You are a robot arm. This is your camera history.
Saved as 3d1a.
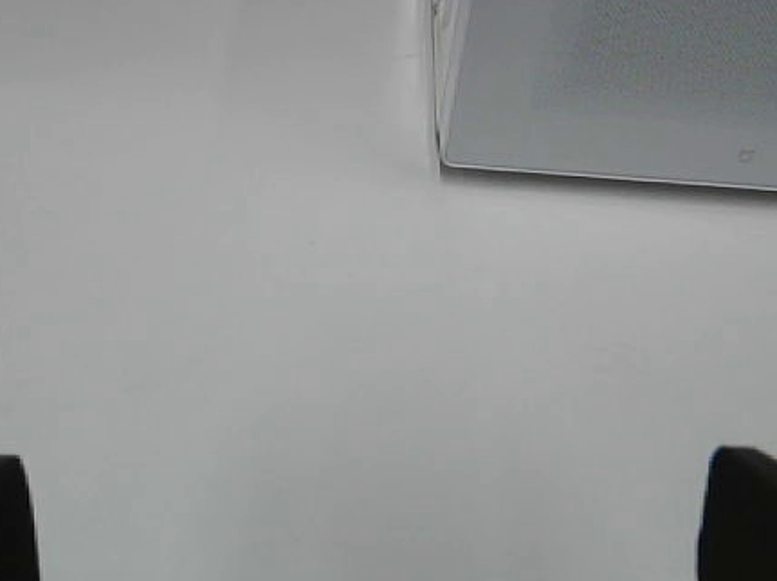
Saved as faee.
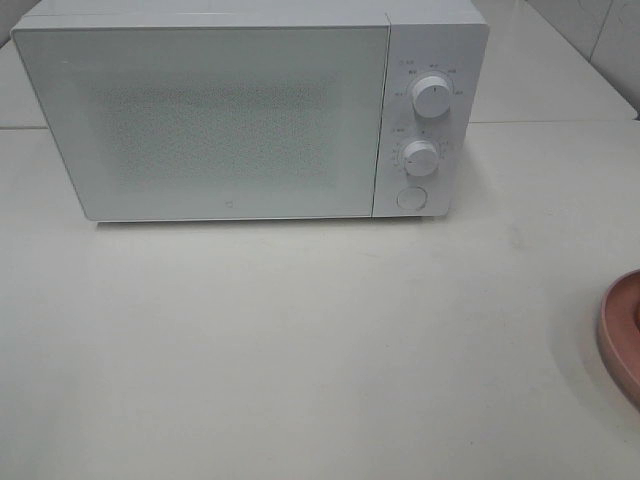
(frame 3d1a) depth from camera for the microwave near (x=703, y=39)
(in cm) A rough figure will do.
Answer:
45 cm.
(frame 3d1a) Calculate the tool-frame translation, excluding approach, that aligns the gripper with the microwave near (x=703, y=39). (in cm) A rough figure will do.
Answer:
Right by 17 cm, then up by 3 cm.
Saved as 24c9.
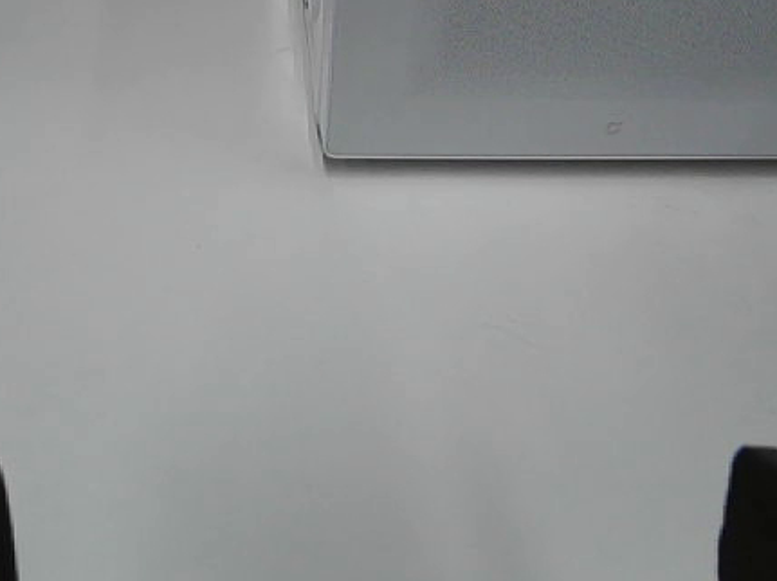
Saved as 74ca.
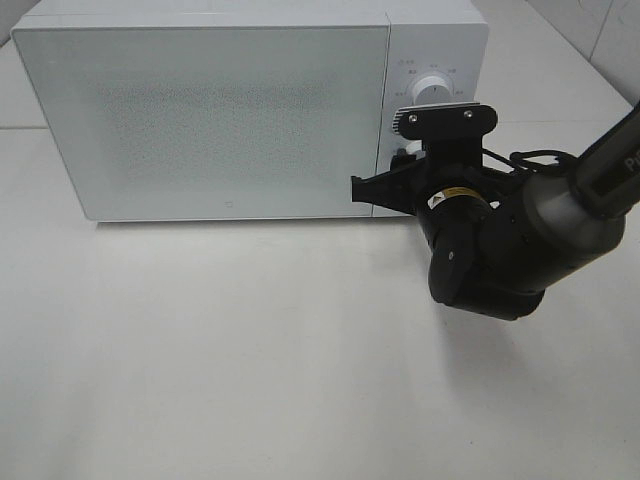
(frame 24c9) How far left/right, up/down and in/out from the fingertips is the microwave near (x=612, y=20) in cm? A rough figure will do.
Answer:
Right by 13 cm, then up by 4 cm, then forward by 39 cm.
